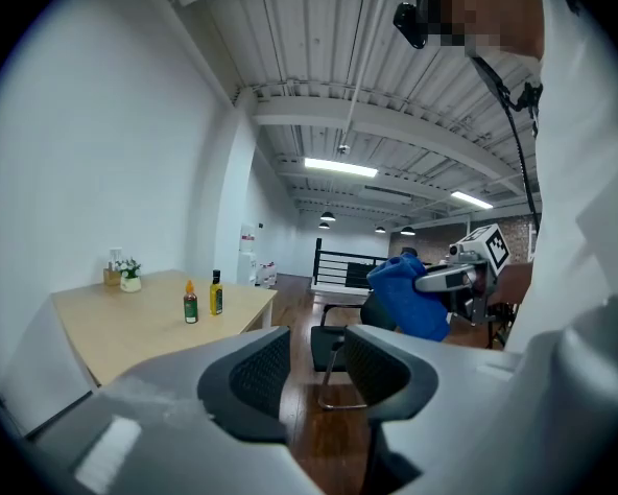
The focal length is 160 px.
The olive oil bottle at (215, 292) appears at a camera distance of 0.61m.
From the lens, pixel (227, 222) is about 1.56m away.
The distance between the lens and pixel (383, 210) is 4.41m.
Measured from the camera, the closer of pixel (393, 152) and pixel (419, 268) is pixel (419, 268).
Measured from the camera, pixel (302, 140) is 2.51m away.
